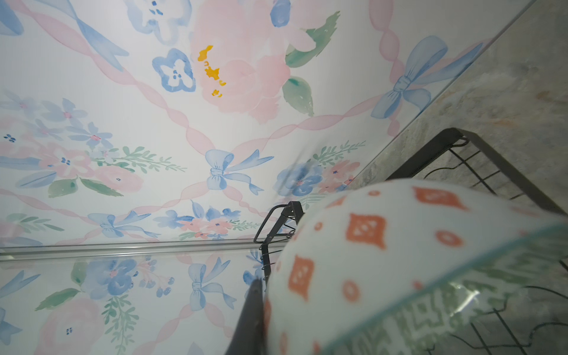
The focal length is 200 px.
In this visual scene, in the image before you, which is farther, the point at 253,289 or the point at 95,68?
the point at 95,68

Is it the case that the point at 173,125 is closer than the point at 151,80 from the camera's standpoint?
No

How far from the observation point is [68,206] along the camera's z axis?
0.497m

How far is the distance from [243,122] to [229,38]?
0.444ft

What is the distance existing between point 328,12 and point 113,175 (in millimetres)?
501

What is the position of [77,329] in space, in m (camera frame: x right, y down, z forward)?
(-0.525, 0.391, 0.546)

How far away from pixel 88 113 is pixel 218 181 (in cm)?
27.0

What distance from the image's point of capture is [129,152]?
40.0cm

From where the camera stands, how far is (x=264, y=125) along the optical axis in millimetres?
393

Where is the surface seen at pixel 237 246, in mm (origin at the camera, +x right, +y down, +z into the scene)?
(-127, 257, 799)

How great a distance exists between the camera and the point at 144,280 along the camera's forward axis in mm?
659

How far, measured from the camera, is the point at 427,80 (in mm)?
361

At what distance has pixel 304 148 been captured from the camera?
459mm

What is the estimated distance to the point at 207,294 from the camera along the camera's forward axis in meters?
0.696

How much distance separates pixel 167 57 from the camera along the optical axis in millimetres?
280

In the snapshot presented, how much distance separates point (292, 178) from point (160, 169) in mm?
322

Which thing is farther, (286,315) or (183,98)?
(183,98)

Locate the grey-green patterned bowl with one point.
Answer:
(400, 246)
